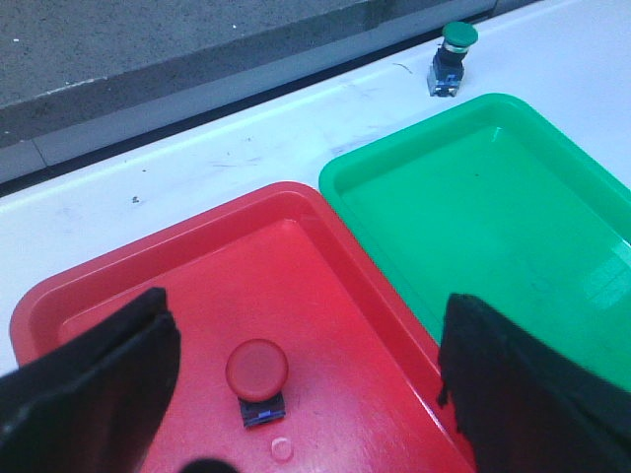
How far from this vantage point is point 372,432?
0.343 m

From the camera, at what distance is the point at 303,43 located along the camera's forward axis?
1.647 ft

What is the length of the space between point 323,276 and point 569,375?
34.1 centimetres

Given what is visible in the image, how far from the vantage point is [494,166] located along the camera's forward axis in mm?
506

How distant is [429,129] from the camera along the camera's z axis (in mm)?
492

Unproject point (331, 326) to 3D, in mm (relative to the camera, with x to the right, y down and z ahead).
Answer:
(12, 90, 387)

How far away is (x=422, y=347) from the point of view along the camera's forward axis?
35.0 centimetres

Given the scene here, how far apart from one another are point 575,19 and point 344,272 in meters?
0.553

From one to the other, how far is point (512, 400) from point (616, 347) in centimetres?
38.5

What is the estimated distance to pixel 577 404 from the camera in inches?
2.76

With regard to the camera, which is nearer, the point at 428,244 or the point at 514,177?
the point at 428,244

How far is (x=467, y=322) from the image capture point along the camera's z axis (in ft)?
0.323

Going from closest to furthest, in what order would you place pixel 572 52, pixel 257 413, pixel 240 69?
pixel 257 413 < pixel 240 69 < pixel 572 52

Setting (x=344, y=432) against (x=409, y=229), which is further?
(x=409, y=229)

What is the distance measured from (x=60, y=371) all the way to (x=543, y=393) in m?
0.073

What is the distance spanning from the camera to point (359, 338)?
38.3 centimetres

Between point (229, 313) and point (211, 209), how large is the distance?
9.0 centimetres

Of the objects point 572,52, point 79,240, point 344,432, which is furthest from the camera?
point 572,52

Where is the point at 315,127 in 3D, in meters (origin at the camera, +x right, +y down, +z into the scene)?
(0.000, -0.095, 0.525)

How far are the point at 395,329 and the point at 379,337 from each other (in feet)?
0.074

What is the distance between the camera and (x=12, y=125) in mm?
393

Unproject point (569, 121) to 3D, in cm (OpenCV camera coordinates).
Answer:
(29.0, -10.7, 55.9)
